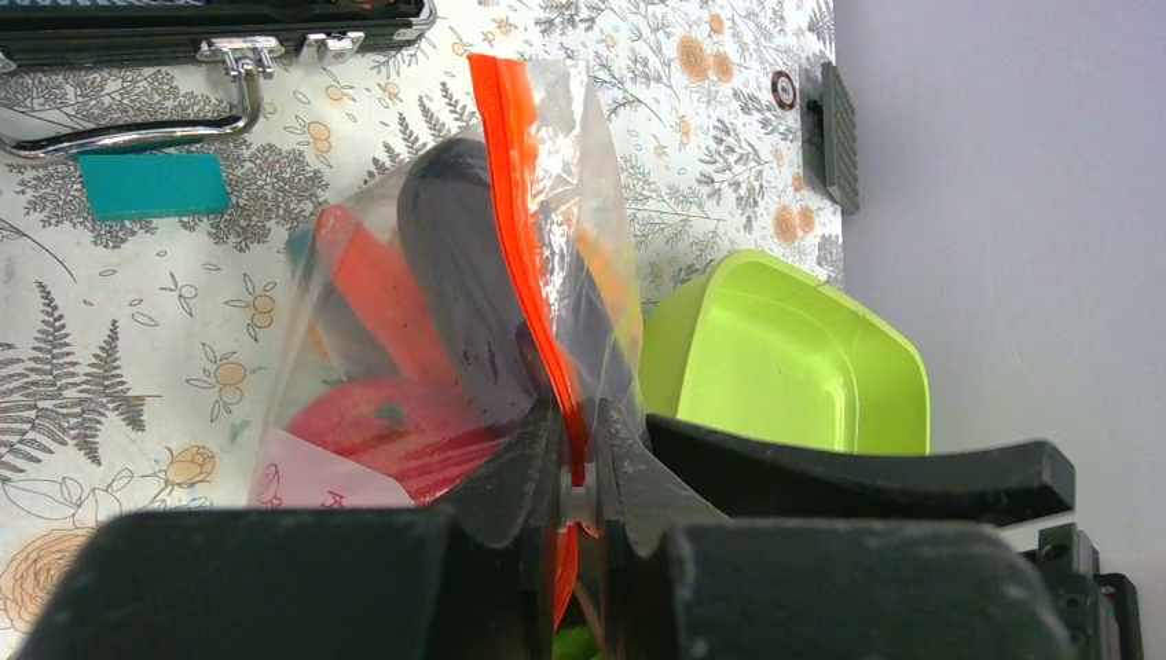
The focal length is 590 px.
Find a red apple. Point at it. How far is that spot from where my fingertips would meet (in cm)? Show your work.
Where the fingertips would meet: pixel (577, 411), depth ≈ 14.9 cm
Red apple: pixel (399, 425), depth ≈ 16.9 cm
Ahead = object depth − fingertip depth = 16.9 − 14.9 = 2.0 cm
Right of the fingertips ≈ -5.1 cm
Down from the fingertips ≈ 0.7 cm
Distance = √(ahead² + right² + down²) = √(2.0² + (-5.1)² + 0.7²) = 5.5 cm
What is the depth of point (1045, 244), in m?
0.545
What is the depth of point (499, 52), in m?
0.384
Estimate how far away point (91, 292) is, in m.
0.248
